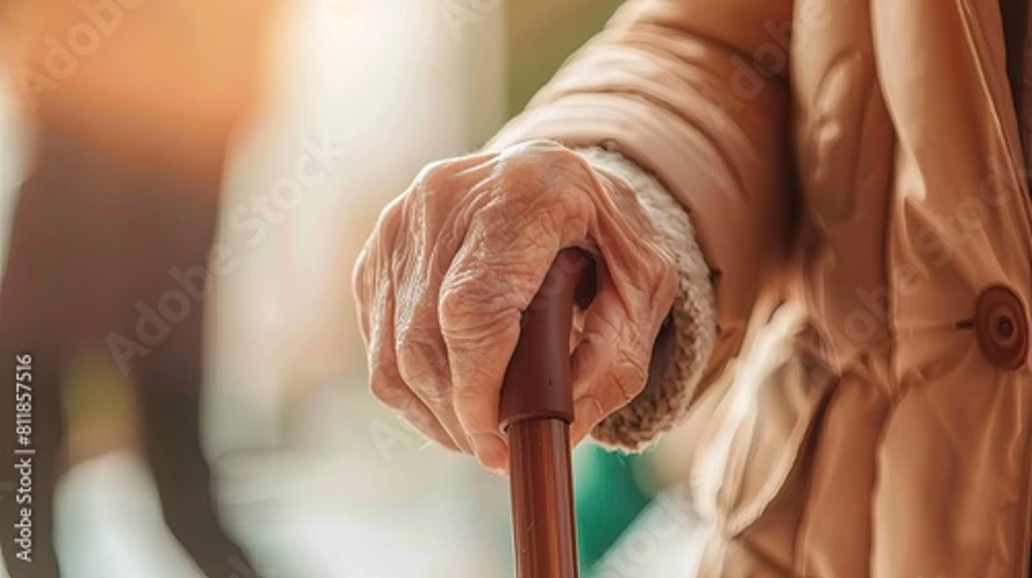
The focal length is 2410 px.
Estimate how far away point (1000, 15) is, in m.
0.85
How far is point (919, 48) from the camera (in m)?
0.83
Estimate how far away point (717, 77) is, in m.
0.92
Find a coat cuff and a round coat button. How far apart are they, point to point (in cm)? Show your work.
Coat cuff: at (678, 327), depth ≈ 83.0 cm
Round coat button: at (1002, 327), depth ≈ 81.4 cm
Offset across the image ≈ 10.9 cm
Depth offset = 83.0 − 81.4 = 1.6 cm
Distance = √(offset across the image² + depth offset²) = √(10.9² + 1.6²) = 11.0 cm
